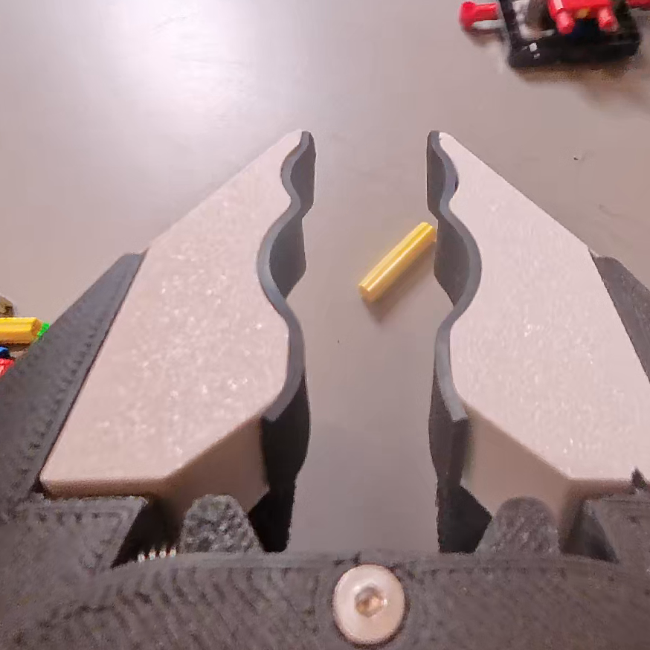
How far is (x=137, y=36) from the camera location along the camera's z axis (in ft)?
0.788

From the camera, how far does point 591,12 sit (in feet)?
0.675

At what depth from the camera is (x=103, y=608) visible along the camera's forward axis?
5.8 centimetres

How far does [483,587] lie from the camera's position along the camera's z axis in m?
0.057

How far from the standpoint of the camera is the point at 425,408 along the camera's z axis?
180 mm

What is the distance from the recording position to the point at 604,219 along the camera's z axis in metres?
0.199

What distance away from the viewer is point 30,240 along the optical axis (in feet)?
0.674

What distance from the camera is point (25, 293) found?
19.8cm
